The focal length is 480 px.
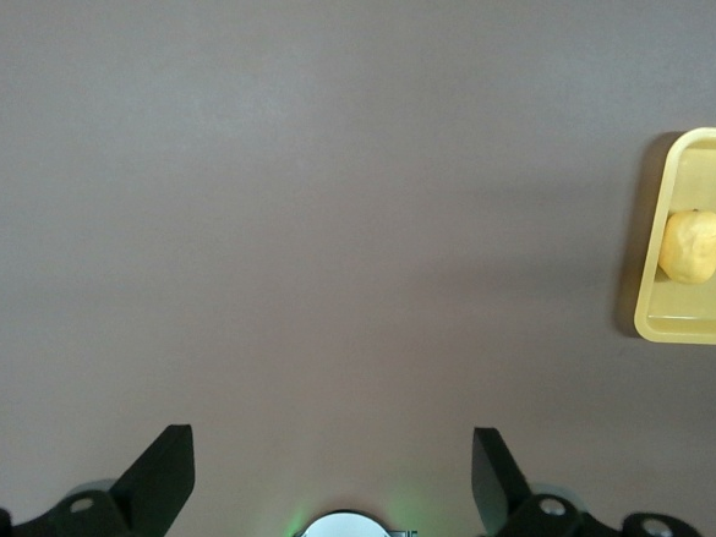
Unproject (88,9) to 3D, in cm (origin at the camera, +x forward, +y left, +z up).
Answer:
(56.5, 31.7, 30.6)

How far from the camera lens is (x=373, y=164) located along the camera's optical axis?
1.919 ft

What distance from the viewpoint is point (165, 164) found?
0.603 meters

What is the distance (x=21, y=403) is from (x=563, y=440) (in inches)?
31.48

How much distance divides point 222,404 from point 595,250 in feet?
1.807

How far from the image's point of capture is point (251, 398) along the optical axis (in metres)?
0.678

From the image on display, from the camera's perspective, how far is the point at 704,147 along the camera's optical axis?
0.551 meters

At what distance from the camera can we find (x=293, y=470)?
0.703m

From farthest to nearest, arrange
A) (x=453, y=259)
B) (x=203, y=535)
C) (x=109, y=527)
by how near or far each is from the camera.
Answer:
(x=203, y=535) > (x=453, y=259) > (x=109, y=527)

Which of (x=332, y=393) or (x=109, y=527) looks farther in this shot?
(x=332, y=393)

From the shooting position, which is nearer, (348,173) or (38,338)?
(348,173)

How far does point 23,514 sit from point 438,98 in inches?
35.34

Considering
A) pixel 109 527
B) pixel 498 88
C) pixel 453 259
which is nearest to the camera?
pixel 109 527

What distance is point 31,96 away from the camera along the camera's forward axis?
594mm

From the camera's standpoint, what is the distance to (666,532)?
9.2 centimetres

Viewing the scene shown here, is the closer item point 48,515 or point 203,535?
point 48,515

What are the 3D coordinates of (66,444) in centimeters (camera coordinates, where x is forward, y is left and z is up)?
(72.2, 44.8, -27.1)

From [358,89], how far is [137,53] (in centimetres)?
26.8

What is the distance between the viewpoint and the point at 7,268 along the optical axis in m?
0.655

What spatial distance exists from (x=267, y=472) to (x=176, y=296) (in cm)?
29.7

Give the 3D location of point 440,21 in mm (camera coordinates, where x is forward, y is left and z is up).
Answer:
(541, -93, 281)

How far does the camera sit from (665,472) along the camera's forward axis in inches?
25.92

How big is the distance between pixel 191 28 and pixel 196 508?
68.3cm
